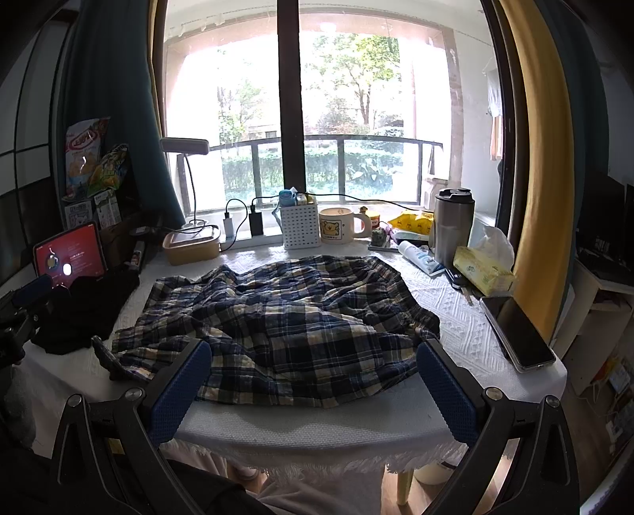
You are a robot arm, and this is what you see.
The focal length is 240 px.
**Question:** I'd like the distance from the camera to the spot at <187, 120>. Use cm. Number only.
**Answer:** 172.7

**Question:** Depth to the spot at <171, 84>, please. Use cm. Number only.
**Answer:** 150.1

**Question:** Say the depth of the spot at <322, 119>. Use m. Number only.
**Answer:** 1.849

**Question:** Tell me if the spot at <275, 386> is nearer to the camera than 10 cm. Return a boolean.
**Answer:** false

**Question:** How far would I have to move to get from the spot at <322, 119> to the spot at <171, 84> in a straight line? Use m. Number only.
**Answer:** 1.537

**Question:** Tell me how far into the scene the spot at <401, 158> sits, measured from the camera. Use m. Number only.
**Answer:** 2.024

